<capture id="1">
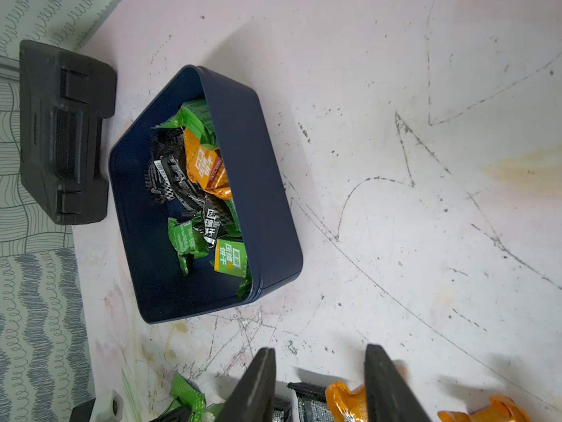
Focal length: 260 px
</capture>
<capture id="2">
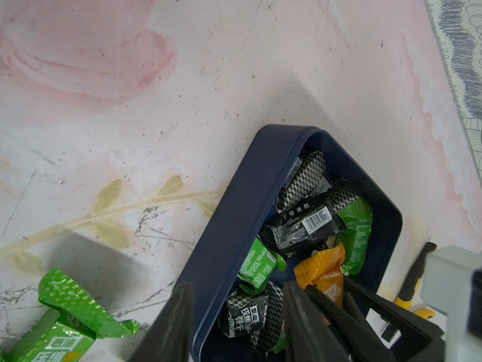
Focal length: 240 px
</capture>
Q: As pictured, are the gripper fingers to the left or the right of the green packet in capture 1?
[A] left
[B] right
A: B
